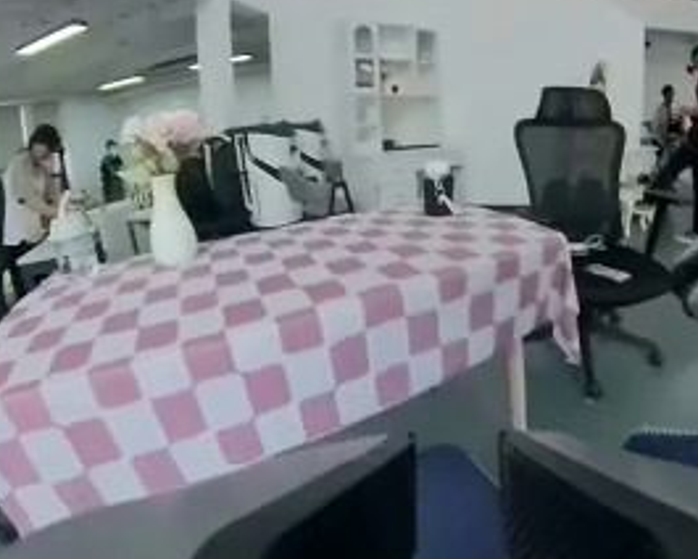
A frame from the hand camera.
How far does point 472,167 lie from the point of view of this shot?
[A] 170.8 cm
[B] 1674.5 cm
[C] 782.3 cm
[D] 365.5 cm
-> D
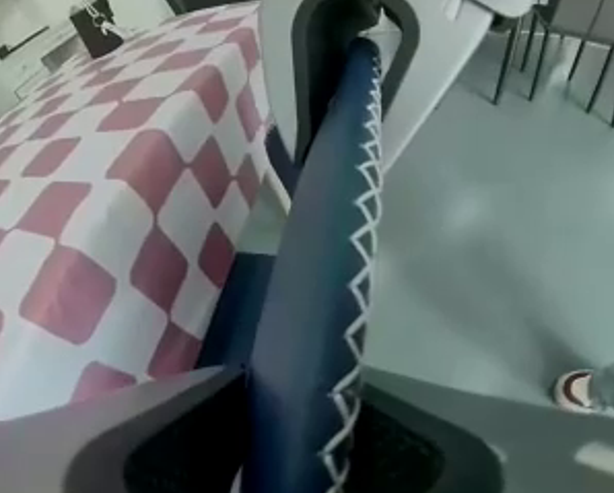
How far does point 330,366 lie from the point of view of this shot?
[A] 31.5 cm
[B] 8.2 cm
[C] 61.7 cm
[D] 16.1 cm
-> B
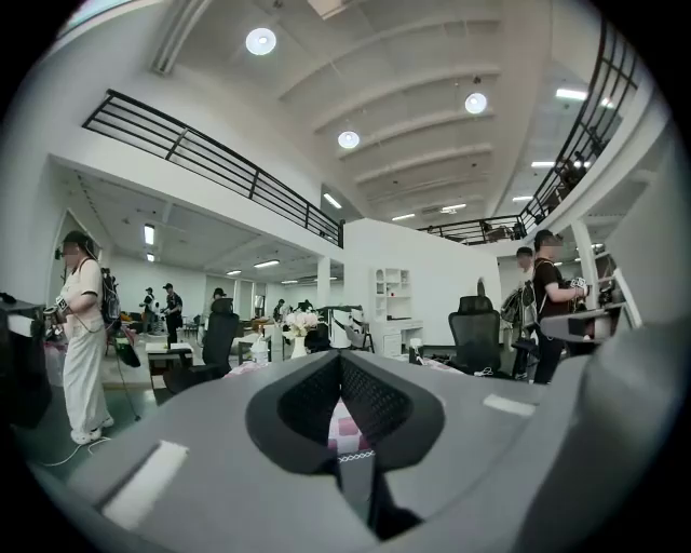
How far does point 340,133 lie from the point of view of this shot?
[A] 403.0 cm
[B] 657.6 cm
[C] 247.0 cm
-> A
